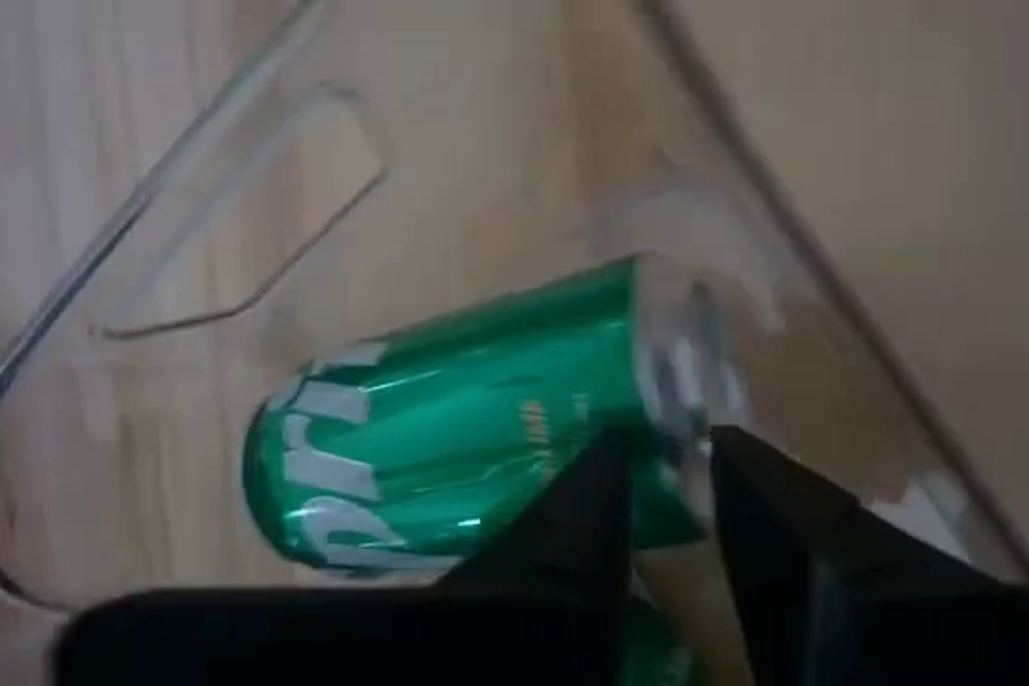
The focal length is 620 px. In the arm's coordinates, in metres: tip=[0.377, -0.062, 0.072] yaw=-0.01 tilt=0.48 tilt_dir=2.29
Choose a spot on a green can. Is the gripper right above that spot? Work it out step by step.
Green can: pixel (422, 429)
Spot straight below the gripper: (663, 456)
Error right in the picture ≈ -0.049 m
Error up in the picture ≈ 0.003 m
Picture right, in the arm's axes = (cos(yaw), sin(yaw)) = (cos(-0.01), sin(-0.01)) = (1.000, -0.010)
Picture up, in the arm's axes = (-sin(yaw), cos(yaw)) = (0.010, 1.000)
Move = error right × picture right + error up × picture up = -0.049 × (1.000, -0.010) + 0.003 × (0.010, 1.000) = (-0.049, 0.003) m
Target = tip + move = (0.377, -0.062) + (-0.049, 0.003) = (0.328, -0.059) m
Distance to move = √((-0.049)² + 0.003²) = 0.049 m
Lined up (within 0.02 m)? 0.049 ≥ 0.02, so no
